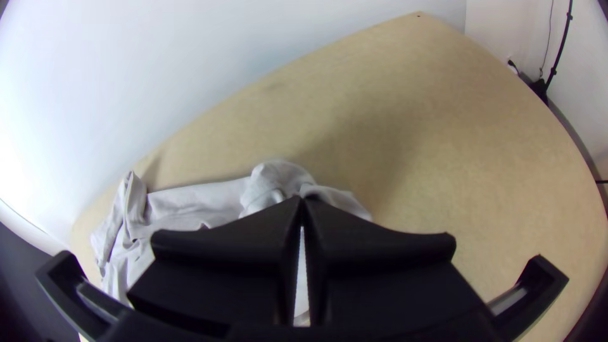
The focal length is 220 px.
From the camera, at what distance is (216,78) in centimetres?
34.4

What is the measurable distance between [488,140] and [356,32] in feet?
0.871

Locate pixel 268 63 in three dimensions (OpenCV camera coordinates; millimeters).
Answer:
(-60, -143, 361)

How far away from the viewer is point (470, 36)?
1.447 feet

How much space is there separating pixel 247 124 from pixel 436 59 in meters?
0.276

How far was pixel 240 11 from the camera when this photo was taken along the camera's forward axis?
0.911 feet

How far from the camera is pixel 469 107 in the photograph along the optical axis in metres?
0.188

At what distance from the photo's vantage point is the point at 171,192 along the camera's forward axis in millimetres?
246

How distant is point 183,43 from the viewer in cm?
27.7

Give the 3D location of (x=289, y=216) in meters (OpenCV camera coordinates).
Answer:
(-0.005, 0.025, 0.073)

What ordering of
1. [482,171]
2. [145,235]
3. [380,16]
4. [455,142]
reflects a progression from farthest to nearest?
1. [380,16]
2. [145,235]
3. [455,142]
4. [482,171]

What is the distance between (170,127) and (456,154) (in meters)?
0.454

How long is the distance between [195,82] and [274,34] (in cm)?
15.7

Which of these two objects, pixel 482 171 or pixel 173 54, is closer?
pixel 482 171

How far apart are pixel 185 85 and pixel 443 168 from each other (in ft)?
1.275

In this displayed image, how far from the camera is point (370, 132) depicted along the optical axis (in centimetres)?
21.8

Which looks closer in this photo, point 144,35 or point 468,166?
point 468,166

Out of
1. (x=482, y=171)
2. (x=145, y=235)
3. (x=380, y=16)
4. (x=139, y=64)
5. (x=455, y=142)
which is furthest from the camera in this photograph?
(x=380, y=16)

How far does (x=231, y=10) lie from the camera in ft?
0.891

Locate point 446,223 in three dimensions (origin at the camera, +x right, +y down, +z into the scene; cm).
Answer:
(12.0, 6.7, 14.5)

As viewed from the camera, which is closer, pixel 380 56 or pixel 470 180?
pixel 470 180

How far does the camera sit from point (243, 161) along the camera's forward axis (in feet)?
0.835

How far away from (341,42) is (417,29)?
13.3 cm
